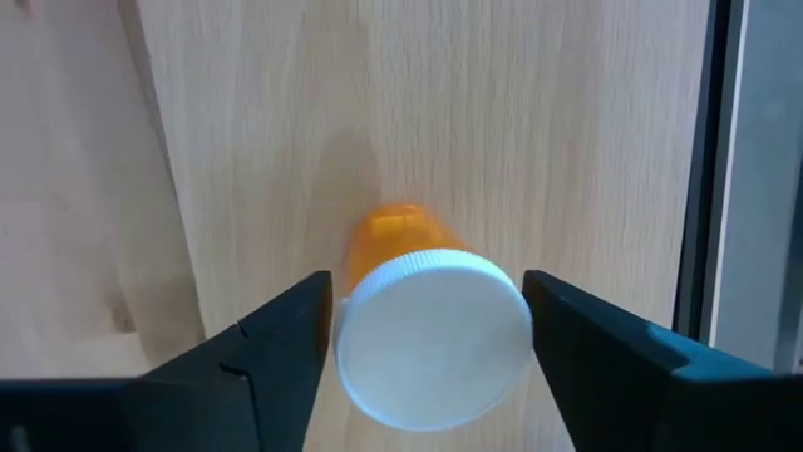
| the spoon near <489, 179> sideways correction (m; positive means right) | not in this picture |
